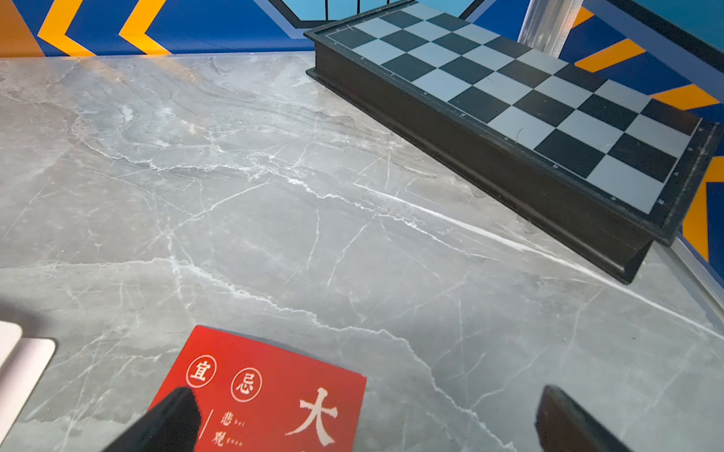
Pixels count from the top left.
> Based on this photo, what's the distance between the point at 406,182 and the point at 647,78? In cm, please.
about 25.8 cm
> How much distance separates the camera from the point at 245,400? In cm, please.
about 16.4 cm
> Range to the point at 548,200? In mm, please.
about 222 mm
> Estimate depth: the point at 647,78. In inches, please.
about 12.3 in
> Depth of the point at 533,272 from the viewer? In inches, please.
about 8.4 in
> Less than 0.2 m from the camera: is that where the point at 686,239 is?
no
